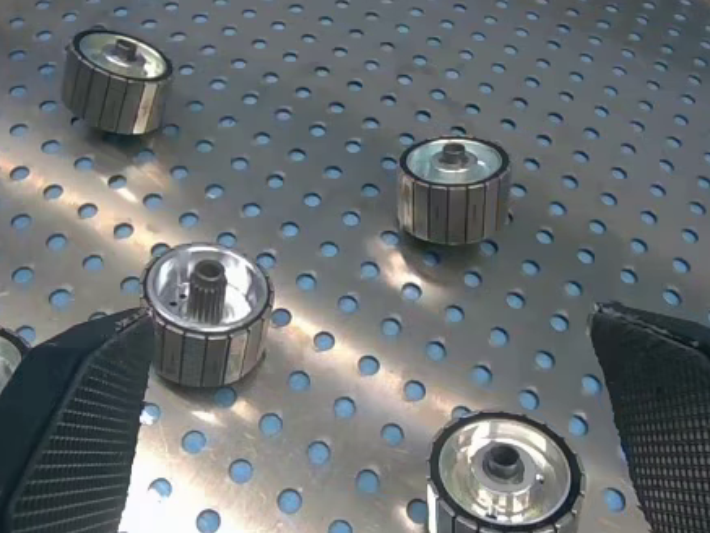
Prompt: dist the roller at x=502, y=491 to point x=298, y=387 (meters)?
Response: 0.067

Prompt: Let me know the depth of the roller at x=502, y=491. (Unit: meters)
Response: 0.168

Prompt: What is the direct line distance between point x=502, y=278 and point x=73, y=290 (meters)?
Response: 0.149

Prompt: distance camera point x=10, y=290
(Unit: meters)
Response: 0.201

Prompt: what depth is point x=442, y=181 at
(Unit: meters)
Response: 0.223

